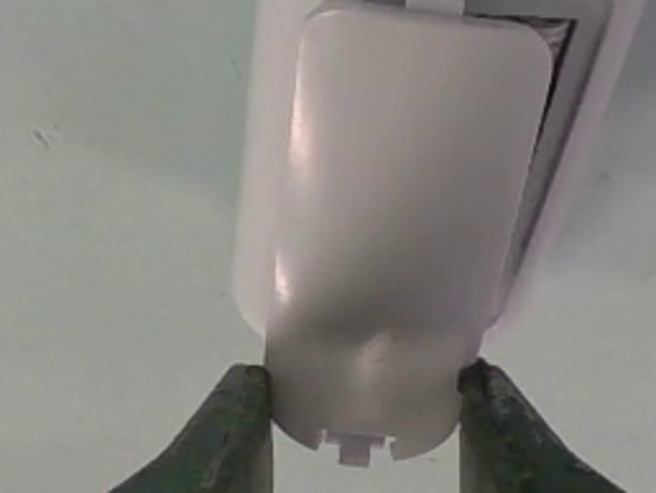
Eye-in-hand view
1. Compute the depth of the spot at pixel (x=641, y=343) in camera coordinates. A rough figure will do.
I'd estimate 202 mm.
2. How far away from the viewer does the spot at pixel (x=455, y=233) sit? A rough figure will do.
The camera is 125 mm from the spot at pixel (x=455, y=233).
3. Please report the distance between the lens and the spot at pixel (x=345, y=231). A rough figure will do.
124 mm, roughly.
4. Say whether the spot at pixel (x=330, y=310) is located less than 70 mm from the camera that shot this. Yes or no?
no
